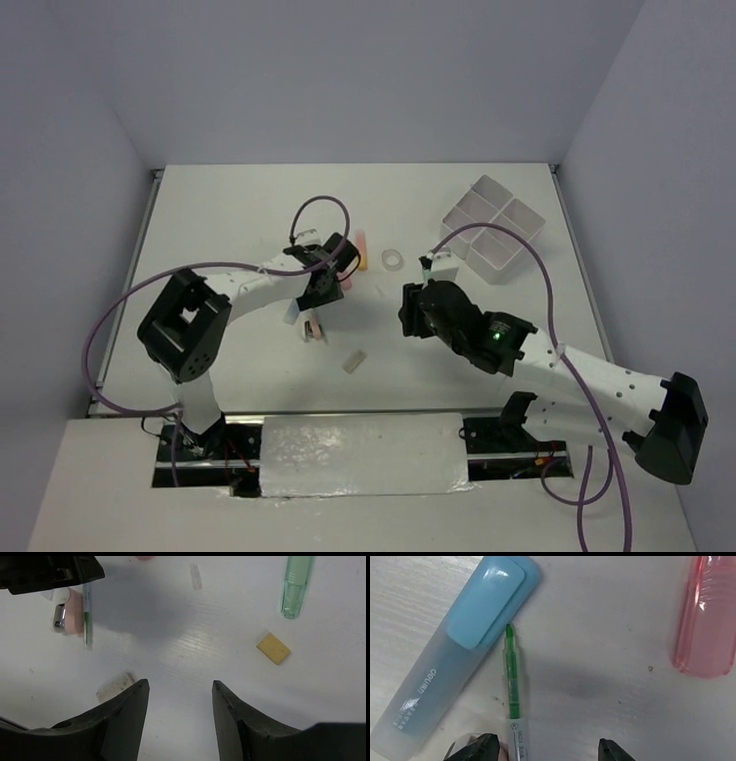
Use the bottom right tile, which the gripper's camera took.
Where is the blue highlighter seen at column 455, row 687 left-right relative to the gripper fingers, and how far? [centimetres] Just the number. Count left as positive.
4.3
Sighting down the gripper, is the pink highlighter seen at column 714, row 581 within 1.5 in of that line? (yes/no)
No.
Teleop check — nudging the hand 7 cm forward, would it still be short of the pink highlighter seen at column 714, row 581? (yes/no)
No.
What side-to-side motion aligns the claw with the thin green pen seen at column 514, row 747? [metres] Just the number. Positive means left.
0.017
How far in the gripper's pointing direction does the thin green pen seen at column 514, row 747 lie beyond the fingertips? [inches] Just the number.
0.6
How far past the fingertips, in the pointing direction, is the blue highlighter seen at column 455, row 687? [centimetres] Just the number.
2.8
